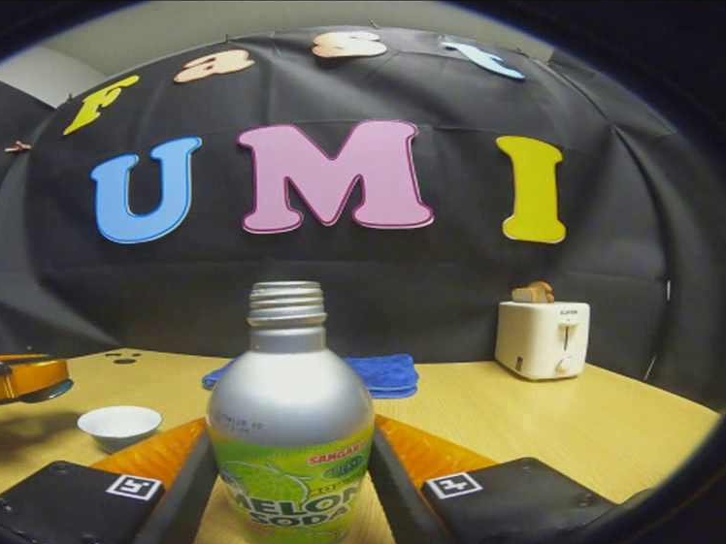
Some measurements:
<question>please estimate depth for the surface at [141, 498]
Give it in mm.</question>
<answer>42 millimeters</answer>
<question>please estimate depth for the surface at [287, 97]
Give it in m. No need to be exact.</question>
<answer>0.55 meters</answer>
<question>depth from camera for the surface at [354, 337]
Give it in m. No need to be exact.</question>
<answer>0.56 meters</answer>
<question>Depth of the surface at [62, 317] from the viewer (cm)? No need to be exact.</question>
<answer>44 centimeters</answer>
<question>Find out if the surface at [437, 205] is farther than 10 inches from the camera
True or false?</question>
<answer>true</answer>
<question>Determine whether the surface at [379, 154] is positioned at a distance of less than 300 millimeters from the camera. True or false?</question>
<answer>false</answer>
